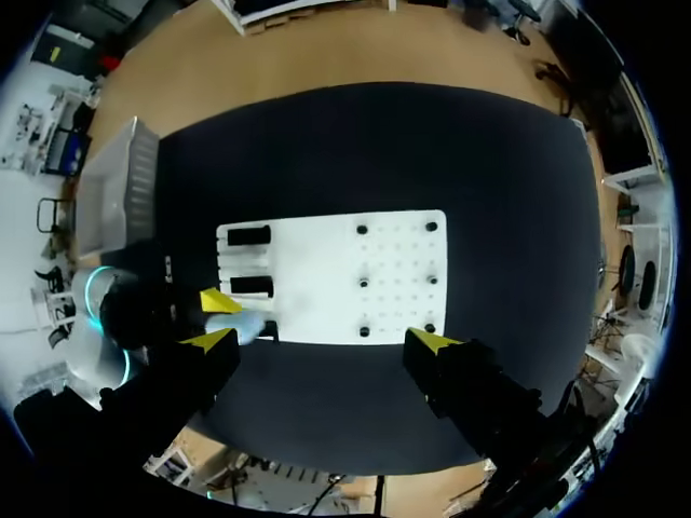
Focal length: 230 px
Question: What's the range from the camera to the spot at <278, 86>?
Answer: roughly 26.1 cm

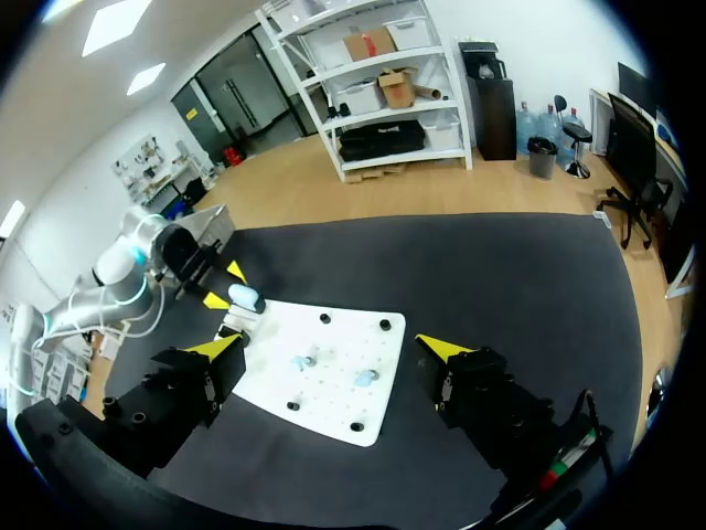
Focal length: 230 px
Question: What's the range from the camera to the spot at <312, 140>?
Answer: roughly 327.6 cm

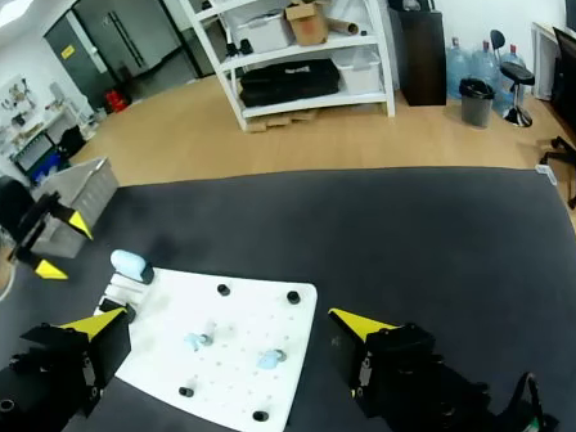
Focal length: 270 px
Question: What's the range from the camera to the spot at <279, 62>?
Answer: roughly 189.6 cm

